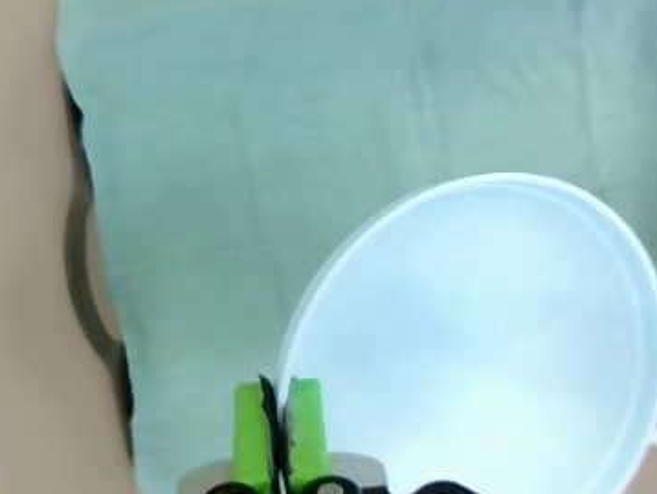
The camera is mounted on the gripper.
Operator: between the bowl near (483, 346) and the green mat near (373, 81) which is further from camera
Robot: the green mat
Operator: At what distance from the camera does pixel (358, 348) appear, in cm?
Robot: 17.3 cm
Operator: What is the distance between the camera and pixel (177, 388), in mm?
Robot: 395 mm
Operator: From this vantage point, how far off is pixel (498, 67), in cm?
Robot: 41.8 cm
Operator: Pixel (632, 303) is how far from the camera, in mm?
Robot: 185 mm
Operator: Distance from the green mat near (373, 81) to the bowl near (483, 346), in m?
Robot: 0.253 m
